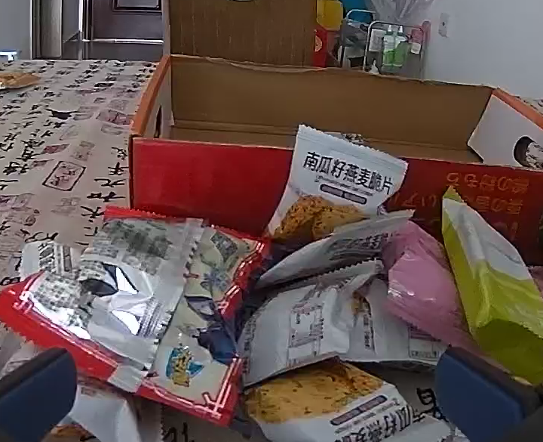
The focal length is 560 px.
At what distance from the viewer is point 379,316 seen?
0.833 feet

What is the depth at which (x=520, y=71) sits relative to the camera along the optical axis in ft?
4.988

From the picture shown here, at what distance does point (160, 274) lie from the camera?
0.212 meters

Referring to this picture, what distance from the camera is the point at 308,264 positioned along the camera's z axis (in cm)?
26.3

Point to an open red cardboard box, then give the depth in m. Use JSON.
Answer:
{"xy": [217, 165], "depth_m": 0.304}

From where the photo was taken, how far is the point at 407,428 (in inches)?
7.74

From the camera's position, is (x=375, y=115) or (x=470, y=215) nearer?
(x=470, y=215)

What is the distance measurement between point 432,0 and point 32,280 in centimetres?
226.5

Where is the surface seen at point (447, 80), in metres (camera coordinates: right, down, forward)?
(0.667, -0.528, 2.018)

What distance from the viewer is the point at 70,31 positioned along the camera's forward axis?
165.29 inches

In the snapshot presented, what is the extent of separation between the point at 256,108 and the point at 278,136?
0.034m

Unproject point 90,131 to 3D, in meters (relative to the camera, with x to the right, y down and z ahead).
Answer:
(-0.166, -0.082, 0.496)

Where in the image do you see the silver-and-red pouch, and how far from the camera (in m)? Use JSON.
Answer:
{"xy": [134, 308], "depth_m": 0.200}

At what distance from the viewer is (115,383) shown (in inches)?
7.17

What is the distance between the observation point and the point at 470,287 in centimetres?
23.4

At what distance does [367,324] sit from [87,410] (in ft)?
0.421

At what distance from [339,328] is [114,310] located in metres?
0.089

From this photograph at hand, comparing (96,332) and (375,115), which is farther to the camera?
(375,115)

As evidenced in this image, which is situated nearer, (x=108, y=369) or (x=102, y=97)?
(x=108, y=369)
